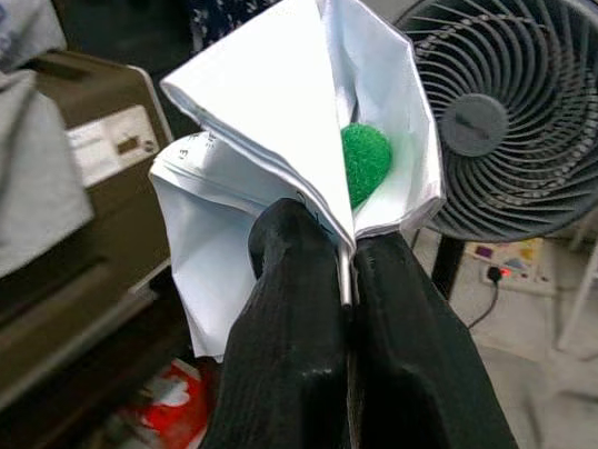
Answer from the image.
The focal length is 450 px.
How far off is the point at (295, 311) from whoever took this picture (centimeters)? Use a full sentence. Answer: The point at (295, 311) sits 6.2 cm from the camera.
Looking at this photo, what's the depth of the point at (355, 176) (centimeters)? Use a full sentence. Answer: The distance between the lens and the point at (355, 176) is 9.7 cm.
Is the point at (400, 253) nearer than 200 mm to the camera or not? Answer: Yes
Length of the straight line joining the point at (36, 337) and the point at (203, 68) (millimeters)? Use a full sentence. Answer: In the real scene, the point at (36, 337) and the point at (203, 68) are separated by 362 mm, point to point.
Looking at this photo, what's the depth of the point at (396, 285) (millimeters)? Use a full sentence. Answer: From the viewpoint of this photo, the point at (396, 285) is 68 mm away.
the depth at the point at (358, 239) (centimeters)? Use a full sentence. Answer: Seen from the camera, the point at (358, 239) lies at a depth of 8.3 cm.
